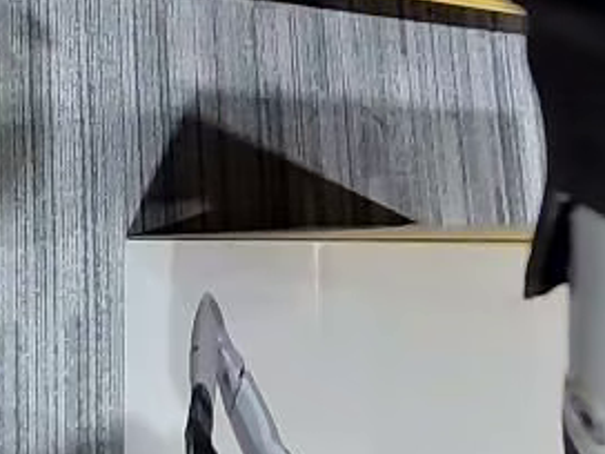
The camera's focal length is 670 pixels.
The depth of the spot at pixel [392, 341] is 28.0 centimetres.
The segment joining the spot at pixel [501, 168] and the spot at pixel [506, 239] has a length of 65.1 centimetres.
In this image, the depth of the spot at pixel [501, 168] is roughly 84.6 centimetres.
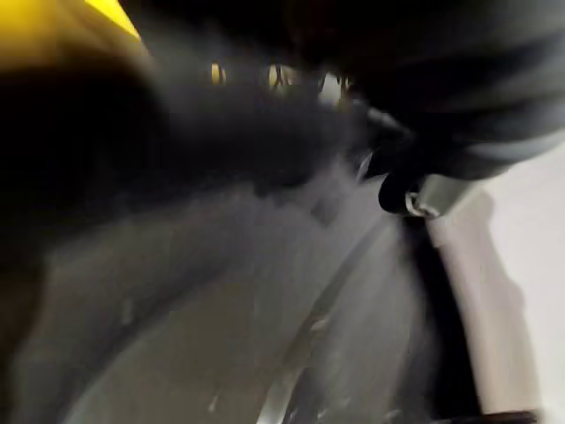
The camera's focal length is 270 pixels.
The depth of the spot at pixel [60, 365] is 7.4 centimetres.
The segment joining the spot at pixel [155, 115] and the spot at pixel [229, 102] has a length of 2.8 centimetres.
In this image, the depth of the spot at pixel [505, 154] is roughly 7.3 centimetres.
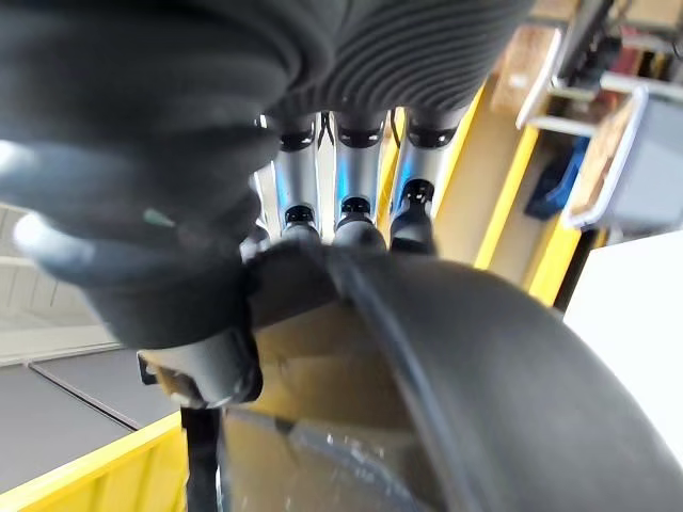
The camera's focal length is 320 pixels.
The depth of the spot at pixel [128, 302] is 5.7 centimetres.
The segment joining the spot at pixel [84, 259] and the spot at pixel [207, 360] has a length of 3.4 centimetres.
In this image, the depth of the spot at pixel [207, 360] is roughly 7.6 centimetres.
